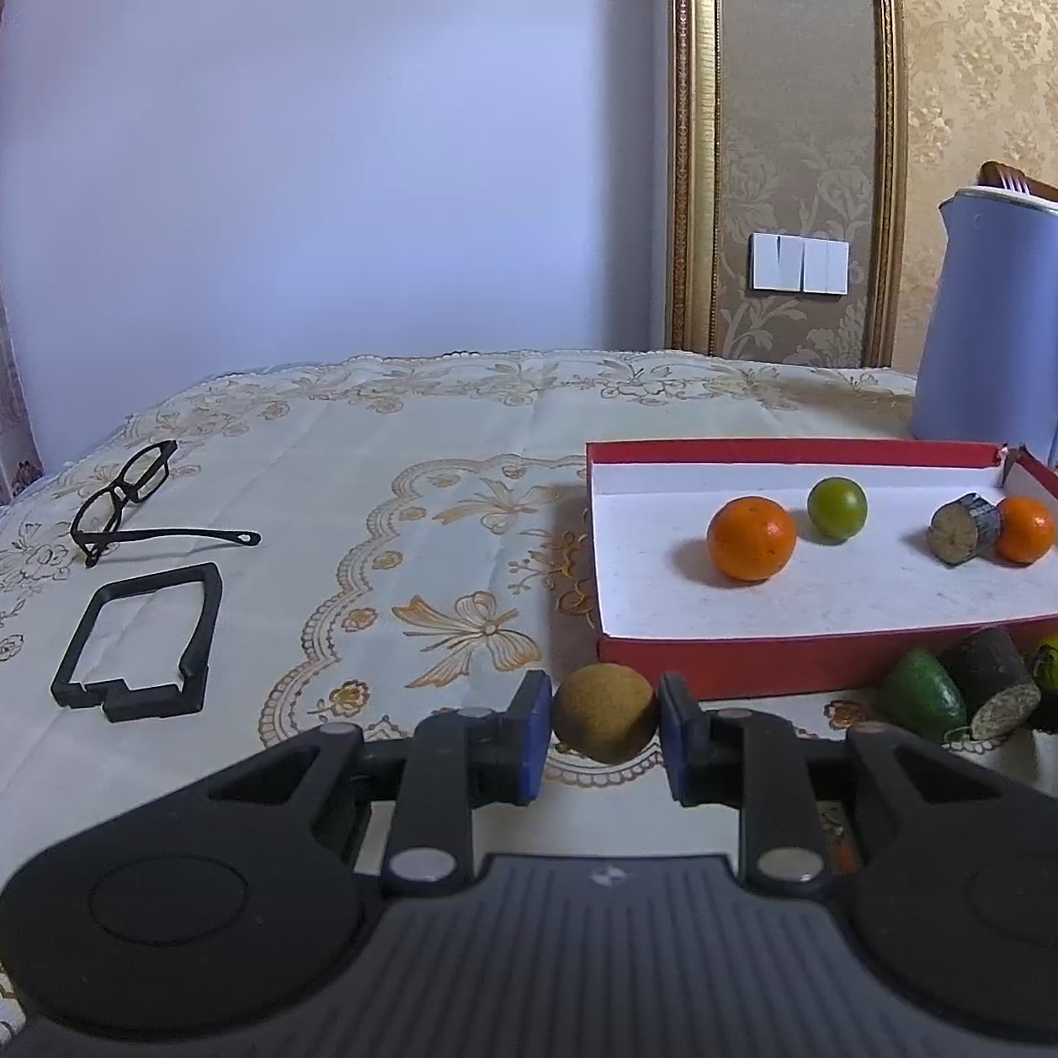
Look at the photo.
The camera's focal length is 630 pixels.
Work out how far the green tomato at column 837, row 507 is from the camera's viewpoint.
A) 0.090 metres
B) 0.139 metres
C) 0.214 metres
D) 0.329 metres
D
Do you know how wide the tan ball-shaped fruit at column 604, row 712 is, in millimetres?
23 millimetres
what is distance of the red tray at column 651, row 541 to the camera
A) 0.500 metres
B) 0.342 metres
B
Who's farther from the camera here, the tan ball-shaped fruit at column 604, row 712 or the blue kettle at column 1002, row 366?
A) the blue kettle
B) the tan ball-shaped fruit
A
